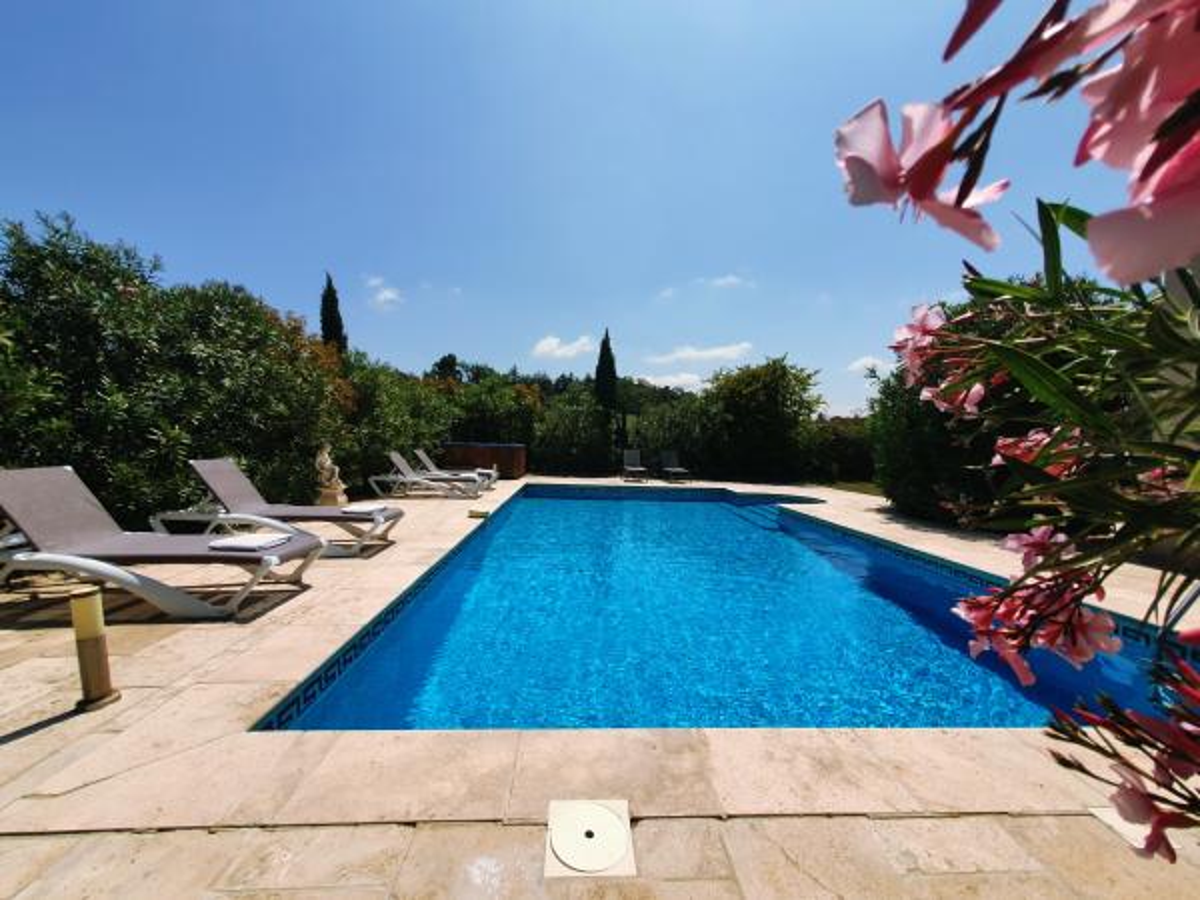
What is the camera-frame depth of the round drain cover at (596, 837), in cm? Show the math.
Edge pixels: (546, 837), (632, 837)
Actual span across the line of sight ≈ 34.1 cm
Apparent span = 632 - 546 = 86 px
Focal length ≈ 540 px
Depth = focal length · actual span / apparent span = 540 · 34.1 / 86 = 214.1 cm
